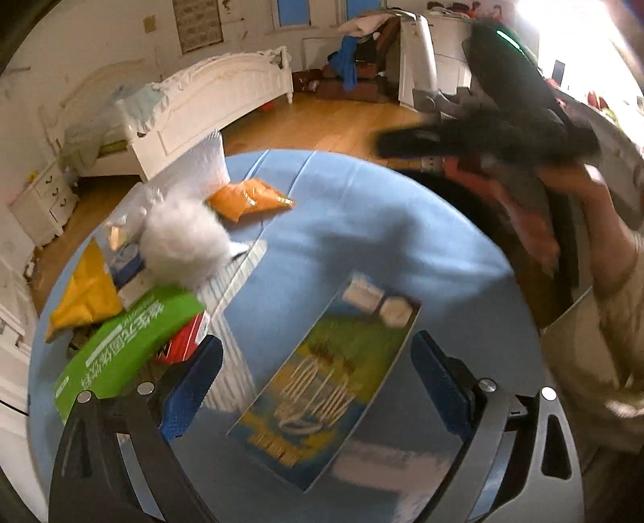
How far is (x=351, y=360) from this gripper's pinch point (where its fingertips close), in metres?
0.045

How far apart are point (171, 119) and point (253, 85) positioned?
99.1 centimetres

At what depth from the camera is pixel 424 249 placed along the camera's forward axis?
202 mm

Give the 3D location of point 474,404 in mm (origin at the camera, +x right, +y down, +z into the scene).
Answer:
(53, 45, 61)

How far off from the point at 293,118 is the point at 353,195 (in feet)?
7.199

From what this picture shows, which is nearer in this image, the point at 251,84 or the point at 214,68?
the point at 214,68

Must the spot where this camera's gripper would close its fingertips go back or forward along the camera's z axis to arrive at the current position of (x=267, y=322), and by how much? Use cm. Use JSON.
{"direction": "forward", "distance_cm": 5.0}

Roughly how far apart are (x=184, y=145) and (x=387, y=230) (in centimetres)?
167.0

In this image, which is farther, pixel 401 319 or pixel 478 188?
pixel 478 188

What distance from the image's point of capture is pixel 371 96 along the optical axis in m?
2.157

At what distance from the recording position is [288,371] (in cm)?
15.6

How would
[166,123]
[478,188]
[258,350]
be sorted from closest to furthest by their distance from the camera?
[258,350]
[478,188]
[166,123]

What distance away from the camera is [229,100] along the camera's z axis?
5.097ft

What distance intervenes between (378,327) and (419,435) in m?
0.083

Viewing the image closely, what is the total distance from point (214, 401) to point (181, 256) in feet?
0.334

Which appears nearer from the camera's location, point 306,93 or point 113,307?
point 113,307

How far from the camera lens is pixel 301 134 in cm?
170.4

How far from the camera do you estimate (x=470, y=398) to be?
6.3 centimetres

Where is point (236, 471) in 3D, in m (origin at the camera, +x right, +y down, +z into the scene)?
(-0.051, 0.129, 0.113)

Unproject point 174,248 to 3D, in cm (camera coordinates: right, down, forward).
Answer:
(-9.5, -1.4, 14.6)

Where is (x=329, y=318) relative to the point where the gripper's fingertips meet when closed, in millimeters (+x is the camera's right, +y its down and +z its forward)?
(9, 1, 48)

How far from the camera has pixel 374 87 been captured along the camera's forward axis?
81.51 inches

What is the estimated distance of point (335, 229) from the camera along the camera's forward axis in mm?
229

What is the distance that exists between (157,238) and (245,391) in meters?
0.119

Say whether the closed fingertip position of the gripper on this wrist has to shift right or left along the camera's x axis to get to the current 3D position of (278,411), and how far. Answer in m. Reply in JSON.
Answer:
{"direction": "left", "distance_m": 0.024}

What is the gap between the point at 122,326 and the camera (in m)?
0.123

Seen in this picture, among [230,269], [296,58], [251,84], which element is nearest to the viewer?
[230,269]
